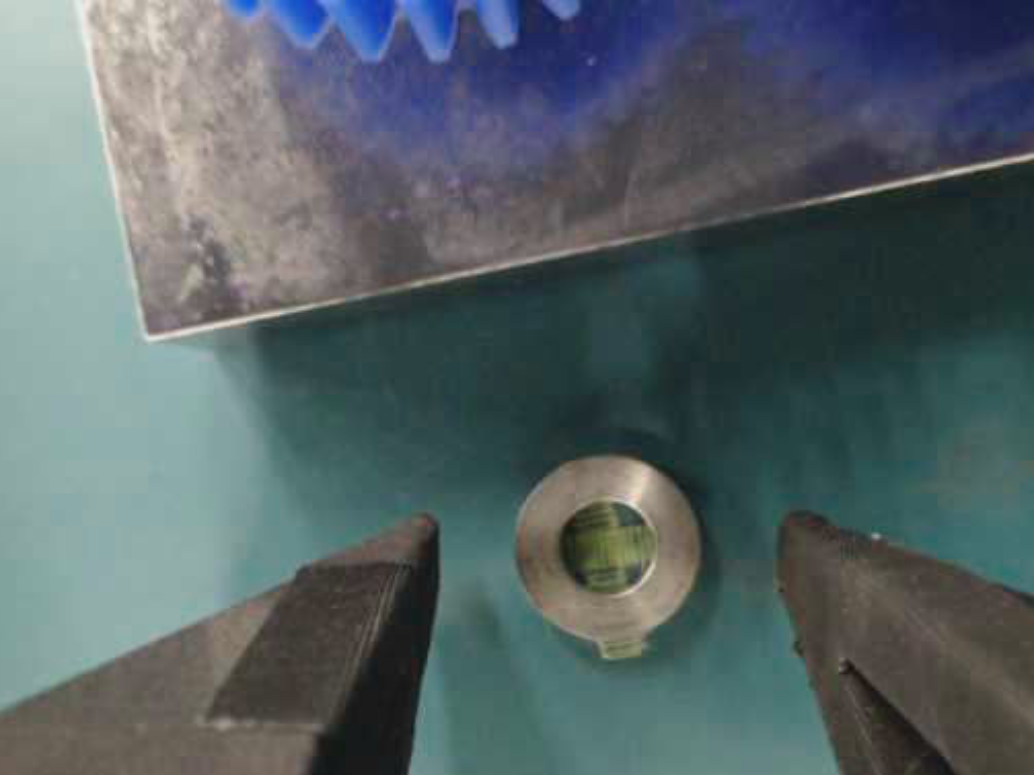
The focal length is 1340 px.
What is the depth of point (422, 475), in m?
0.178
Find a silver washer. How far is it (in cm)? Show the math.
Pixel: (617, 621)
Edges: (529, 499), (686, 598)
Apparent size = sqrt((686 - 529)^2 + (598 - 499)^2) = 186 px
Actual size ≈ 2.4 cm
Depth = focal length * actual size / apparent size = 1340 * 2.4 / 186 = 17.3 cm
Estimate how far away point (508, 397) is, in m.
0.177
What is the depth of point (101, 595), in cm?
18.2
